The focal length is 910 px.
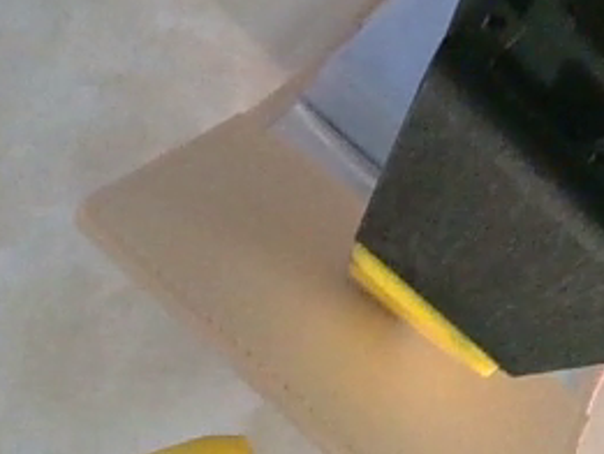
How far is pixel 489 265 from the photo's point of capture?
0.136m

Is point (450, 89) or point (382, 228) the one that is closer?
point (450, 89)

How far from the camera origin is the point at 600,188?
12.4 centimetres

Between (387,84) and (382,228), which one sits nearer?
(382,228)

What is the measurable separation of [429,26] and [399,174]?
0.318 ft

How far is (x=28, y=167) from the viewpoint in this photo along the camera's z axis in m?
0.224

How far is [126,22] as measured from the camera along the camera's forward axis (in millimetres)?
229

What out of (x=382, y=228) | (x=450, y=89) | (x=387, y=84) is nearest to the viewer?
(x=450, y=89)

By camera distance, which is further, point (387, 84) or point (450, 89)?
point (387, 84)

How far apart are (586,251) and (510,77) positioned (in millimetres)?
27

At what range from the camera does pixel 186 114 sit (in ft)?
0.740

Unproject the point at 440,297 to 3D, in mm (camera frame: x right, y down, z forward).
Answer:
(22, 11, 146)

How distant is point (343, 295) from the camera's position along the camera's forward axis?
0.180 metres

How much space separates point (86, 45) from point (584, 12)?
163 millimetres

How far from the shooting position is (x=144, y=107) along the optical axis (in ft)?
0.741

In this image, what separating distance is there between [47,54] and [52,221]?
1.61 inches

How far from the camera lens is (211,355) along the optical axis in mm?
218

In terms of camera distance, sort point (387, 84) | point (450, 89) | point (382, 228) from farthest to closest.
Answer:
point (387, 84) > point (382, 228) > point (450, 89)

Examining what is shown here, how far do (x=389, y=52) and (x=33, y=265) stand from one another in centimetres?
9.8

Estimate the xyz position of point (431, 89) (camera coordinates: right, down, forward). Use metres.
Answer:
(0.018, -0.019, 0.125)

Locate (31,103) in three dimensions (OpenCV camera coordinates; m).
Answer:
(-0.064, -0.030, 0.227)

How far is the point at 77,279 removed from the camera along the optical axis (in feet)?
0.725

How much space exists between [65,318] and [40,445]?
0.093ft
